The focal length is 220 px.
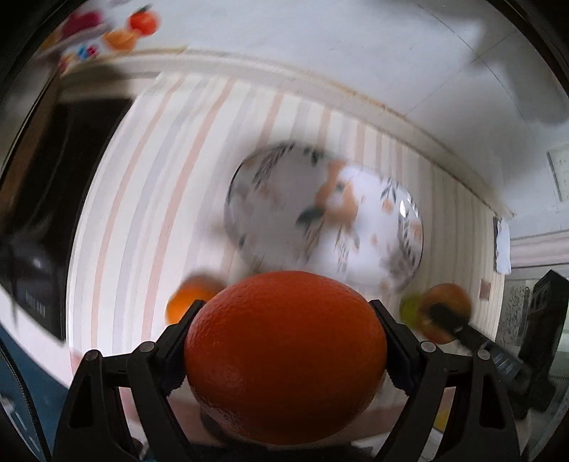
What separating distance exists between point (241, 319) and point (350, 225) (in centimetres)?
29.1

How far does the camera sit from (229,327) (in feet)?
0.226

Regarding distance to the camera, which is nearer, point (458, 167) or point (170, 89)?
point (170, 89)

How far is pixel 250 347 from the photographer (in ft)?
0.208

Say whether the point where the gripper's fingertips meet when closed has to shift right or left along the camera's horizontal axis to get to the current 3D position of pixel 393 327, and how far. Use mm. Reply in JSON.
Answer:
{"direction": "right", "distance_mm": 49}

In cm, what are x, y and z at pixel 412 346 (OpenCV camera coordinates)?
(5.2, 4.3, 7.0)

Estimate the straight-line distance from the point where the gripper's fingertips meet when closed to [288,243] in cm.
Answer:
18.2

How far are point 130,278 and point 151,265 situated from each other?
0.042m

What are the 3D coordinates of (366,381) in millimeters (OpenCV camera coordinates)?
(29, 50, 62)

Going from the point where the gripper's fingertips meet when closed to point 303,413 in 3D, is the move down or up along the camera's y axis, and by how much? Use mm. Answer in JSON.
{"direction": "down", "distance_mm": 21}

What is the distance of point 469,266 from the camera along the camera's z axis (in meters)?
0.419

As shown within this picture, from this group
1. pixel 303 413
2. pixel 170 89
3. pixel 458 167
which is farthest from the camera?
pixel 458 167

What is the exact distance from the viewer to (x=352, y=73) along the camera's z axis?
0.267m

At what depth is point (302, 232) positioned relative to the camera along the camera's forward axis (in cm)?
31.4

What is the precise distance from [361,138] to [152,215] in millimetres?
386

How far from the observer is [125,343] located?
0.236 m

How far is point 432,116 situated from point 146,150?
1.685 ft

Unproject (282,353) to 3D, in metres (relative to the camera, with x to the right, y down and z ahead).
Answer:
(-0.001, 0.035, 0.062)

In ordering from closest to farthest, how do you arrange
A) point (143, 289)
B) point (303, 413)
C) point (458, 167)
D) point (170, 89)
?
1. point (303, 413)
2. point (143, 289)
3. point (170, 89)
4. point (458, 167)

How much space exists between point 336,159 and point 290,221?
140mm

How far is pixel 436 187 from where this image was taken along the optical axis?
1.343 feet

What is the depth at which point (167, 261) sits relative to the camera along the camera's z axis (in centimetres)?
26.9

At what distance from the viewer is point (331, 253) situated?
32.2cm

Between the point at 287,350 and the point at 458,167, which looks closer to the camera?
the point at 287,350

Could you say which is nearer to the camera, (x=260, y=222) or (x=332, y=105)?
(x=260, y=222)

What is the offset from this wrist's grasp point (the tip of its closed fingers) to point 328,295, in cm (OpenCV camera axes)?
(1.6, -1.5, -5.3)
